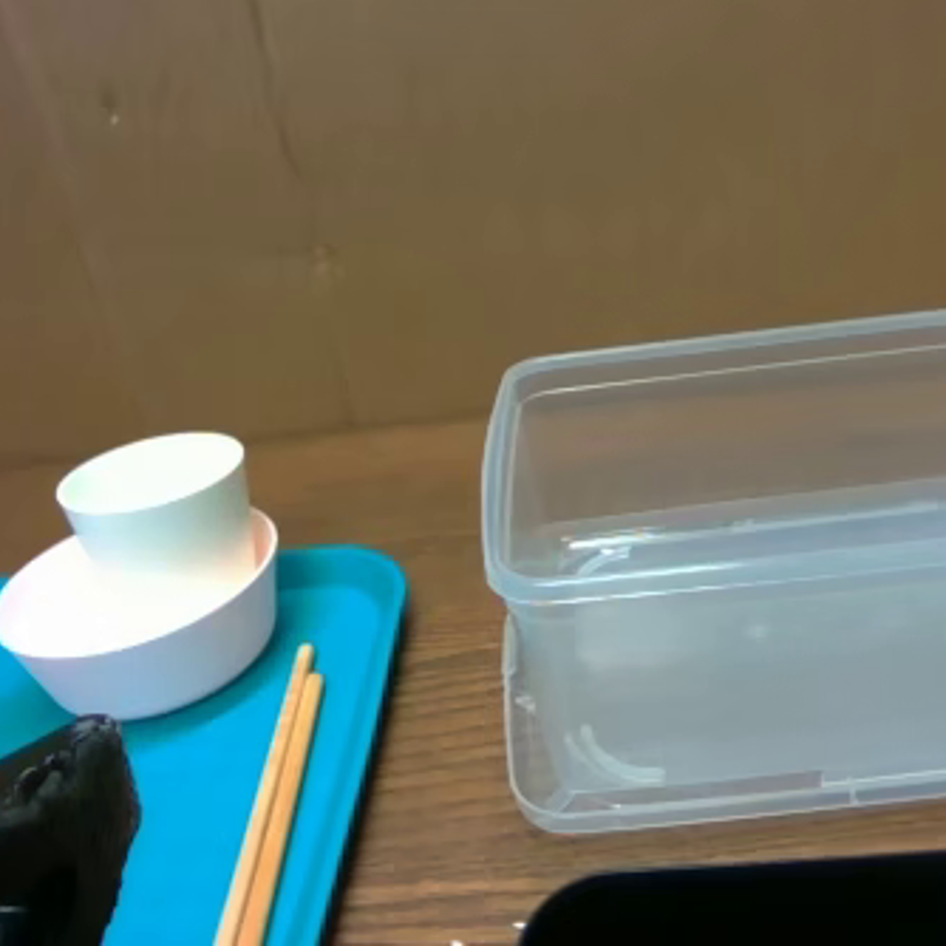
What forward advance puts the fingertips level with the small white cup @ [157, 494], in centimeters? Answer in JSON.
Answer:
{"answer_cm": 28}
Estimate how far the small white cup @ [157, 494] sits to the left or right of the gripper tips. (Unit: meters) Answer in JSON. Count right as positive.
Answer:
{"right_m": -0.18}
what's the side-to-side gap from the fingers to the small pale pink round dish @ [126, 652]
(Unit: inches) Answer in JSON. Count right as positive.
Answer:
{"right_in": -7}
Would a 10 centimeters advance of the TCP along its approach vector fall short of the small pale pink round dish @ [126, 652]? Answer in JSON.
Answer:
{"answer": true}
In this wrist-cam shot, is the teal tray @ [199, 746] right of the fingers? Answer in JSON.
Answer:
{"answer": false}
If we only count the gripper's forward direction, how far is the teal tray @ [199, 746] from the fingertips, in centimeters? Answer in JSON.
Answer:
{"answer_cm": 21}
